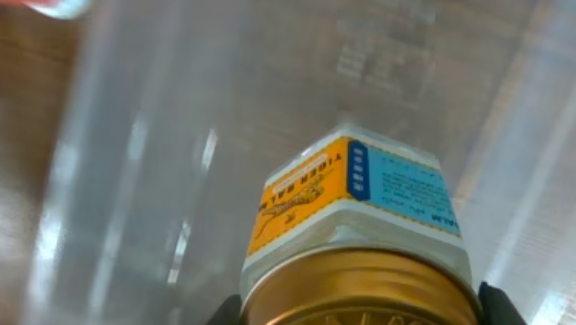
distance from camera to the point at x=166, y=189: 247mm
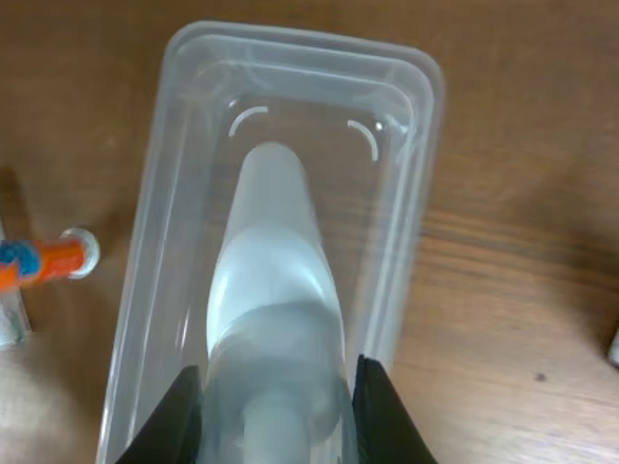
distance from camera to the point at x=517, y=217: 317mm
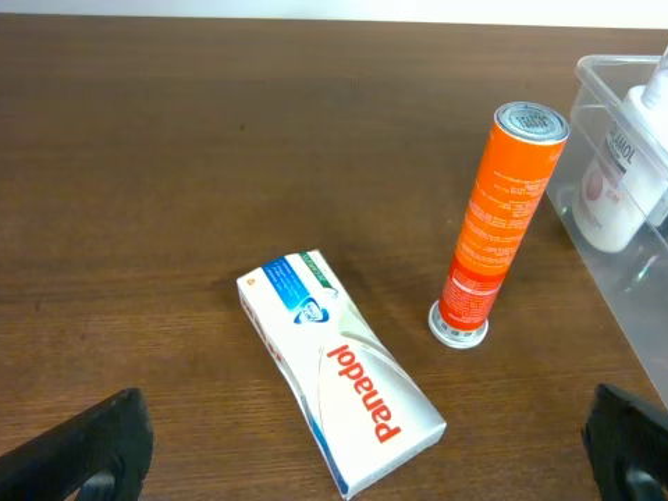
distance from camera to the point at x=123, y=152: 371mm
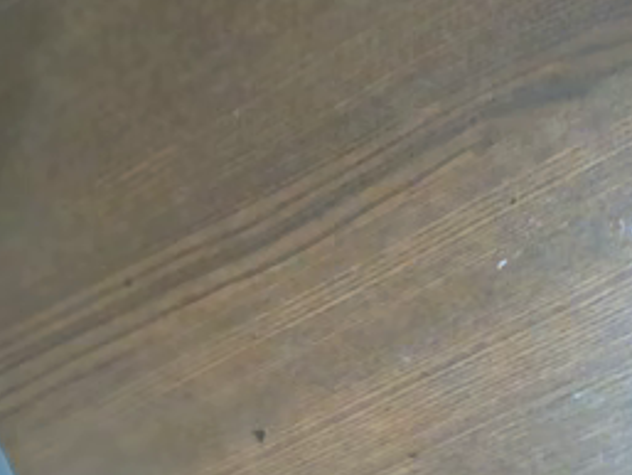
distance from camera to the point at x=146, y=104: 360mm
